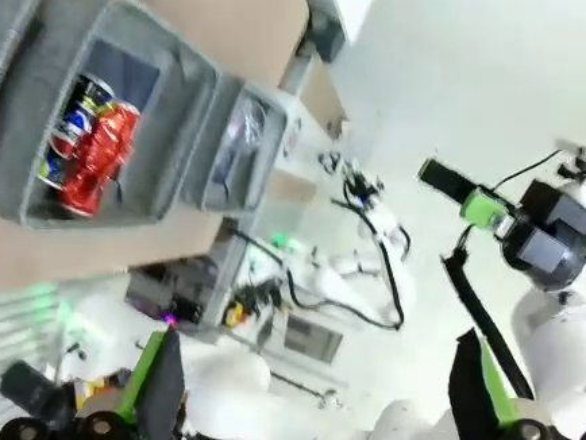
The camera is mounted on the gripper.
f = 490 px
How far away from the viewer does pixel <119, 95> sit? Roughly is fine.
About 54 centimeters
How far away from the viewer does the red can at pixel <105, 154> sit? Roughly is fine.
About 49 centimeters
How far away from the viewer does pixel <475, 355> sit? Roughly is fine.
About 12 centimeters
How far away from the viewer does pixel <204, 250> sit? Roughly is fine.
About 106 centimeters
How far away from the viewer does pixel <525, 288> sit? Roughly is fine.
About 323 centimeters
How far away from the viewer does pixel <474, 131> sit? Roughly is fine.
About 329 centimeters
